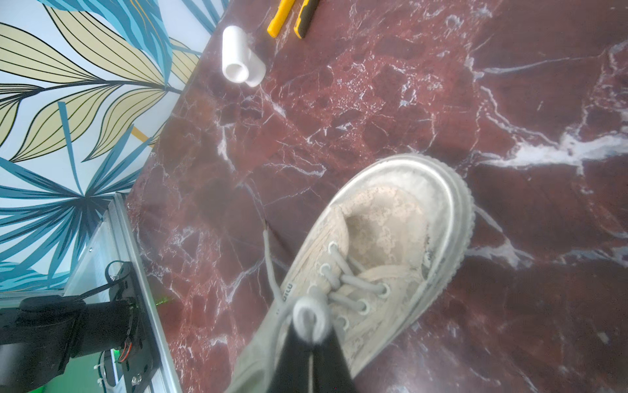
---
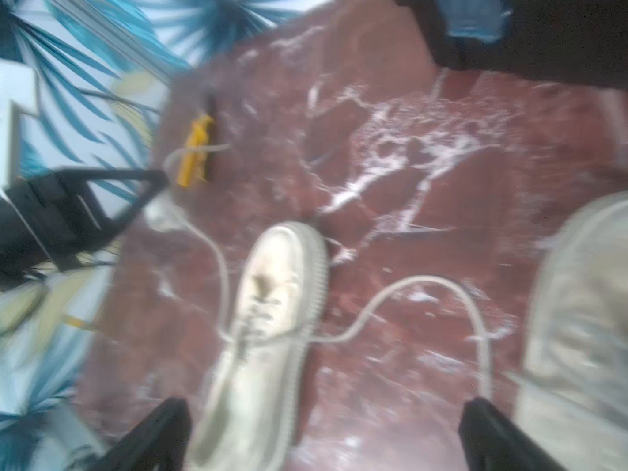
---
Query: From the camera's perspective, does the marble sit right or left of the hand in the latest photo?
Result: right
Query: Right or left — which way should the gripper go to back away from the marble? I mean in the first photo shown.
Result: left
